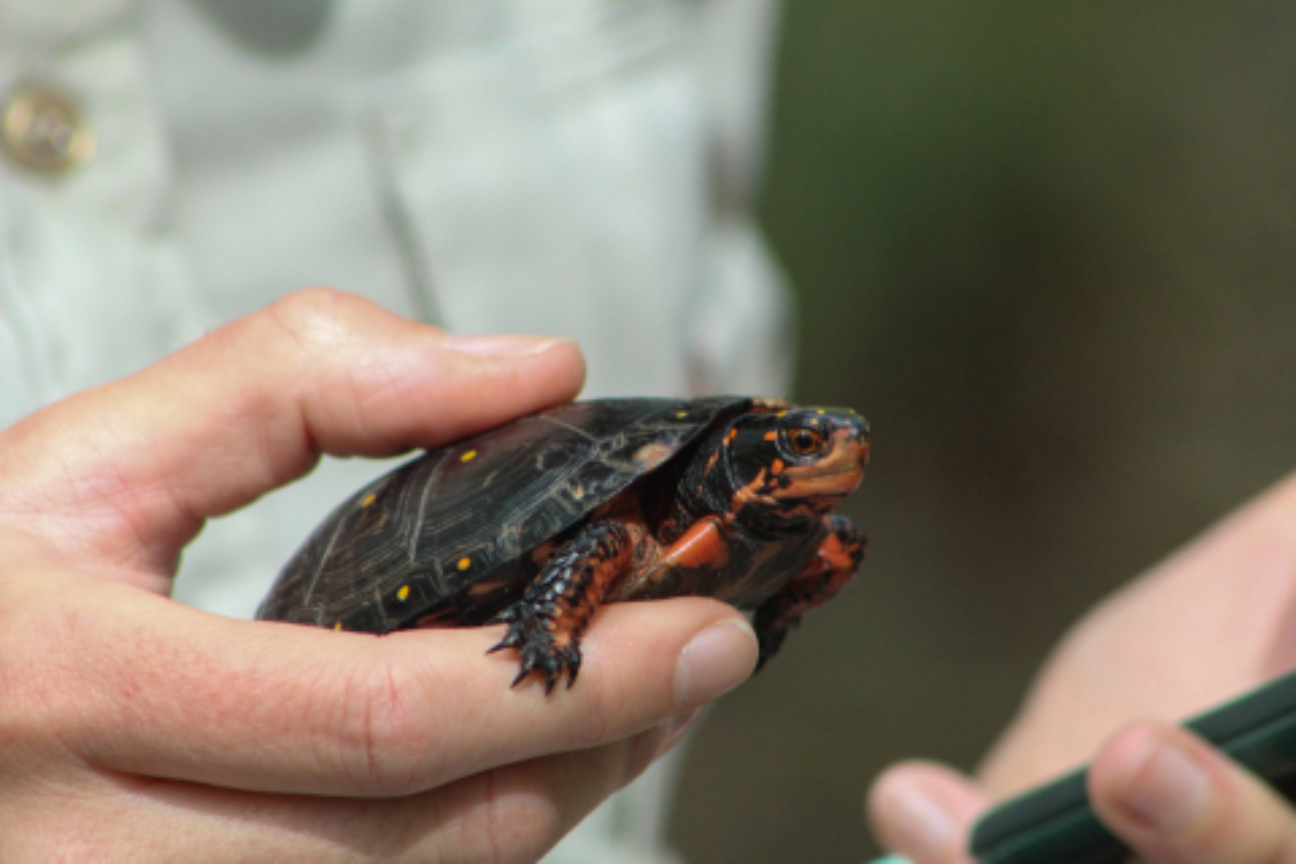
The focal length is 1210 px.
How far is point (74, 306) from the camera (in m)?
0.22
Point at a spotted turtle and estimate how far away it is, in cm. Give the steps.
Position in the image: (592, 527)
Edge pixels: (279, 576), (857, 484)
Size in the image = √((857 - 279)² + (576 - 484)²) = 585 px
Real size ≈ 8.6 cm
Distance from the camera = focal length × real size / size in the image = 1210 × 8.6 / 585 = 17.8 cm
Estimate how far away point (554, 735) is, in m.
0.16
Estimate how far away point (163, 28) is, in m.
0.24
